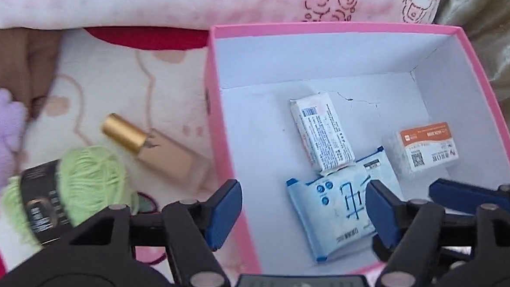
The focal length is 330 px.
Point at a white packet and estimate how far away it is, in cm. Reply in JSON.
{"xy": [326, 136], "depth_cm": 32.6}
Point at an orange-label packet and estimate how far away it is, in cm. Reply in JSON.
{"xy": [426, 149], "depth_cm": 34.6}
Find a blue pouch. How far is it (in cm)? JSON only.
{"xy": [337, 212], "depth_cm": 29.5}
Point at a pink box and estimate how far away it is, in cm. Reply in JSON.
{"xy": [261, 161], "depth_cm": 31.8}
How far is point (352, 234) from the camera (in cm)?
29.3
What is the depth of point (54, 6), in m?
0.20
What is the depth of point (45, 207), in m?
0.18
